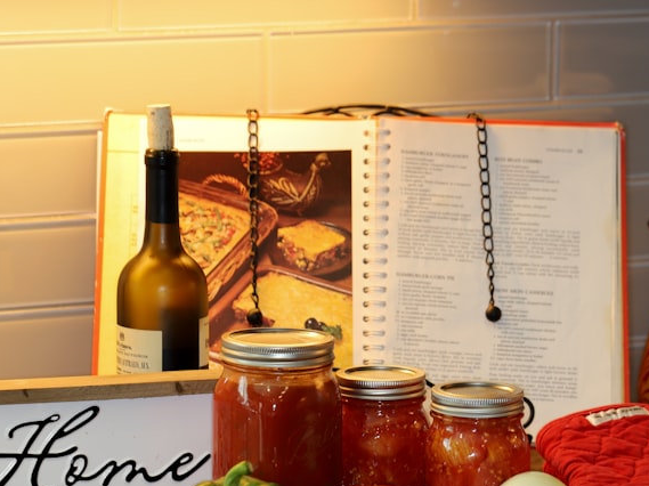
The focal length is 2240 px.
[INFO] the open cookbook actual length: 0.46 metres.
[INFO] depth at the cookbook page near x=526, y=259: 1.94 metres.
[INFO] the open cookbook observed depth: 1.93 metres.
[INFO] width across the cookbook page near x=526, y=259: 0.23 metres.
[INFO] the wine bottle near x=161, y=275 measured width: 0.07 metres.
